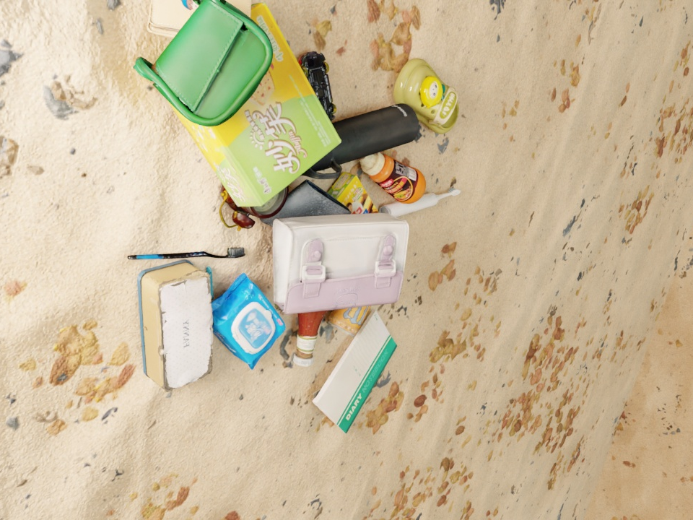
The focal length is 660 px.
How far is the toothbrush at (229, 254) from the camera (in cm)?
92.4
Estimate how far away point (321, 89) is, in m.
0.960
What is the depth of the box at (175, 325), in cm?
91.8
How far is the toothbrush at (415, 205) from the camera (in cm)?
125.2
